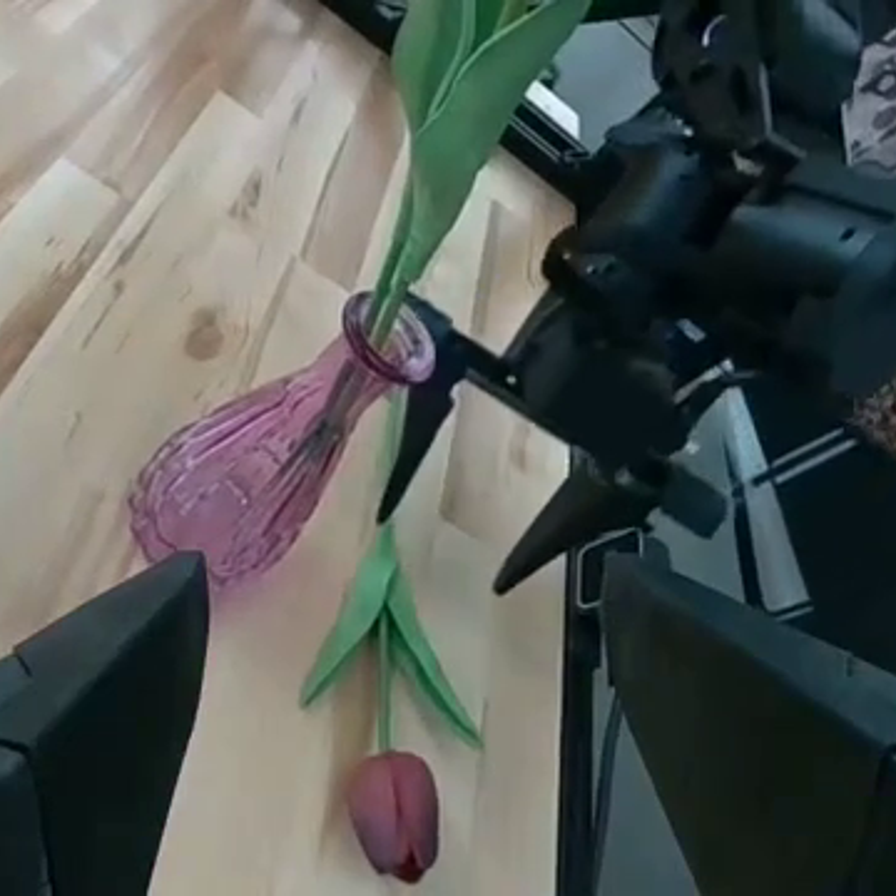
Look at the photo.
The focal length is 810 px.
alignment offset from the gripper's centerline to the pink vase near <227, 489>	0.053 metres left / 0.060 metres down
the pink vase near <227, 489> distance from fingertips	0.201 metres
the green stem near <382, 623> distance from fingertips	0.292 metres
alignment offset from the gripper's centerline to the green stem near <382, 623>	0.009 metres right / 0.157 metres down
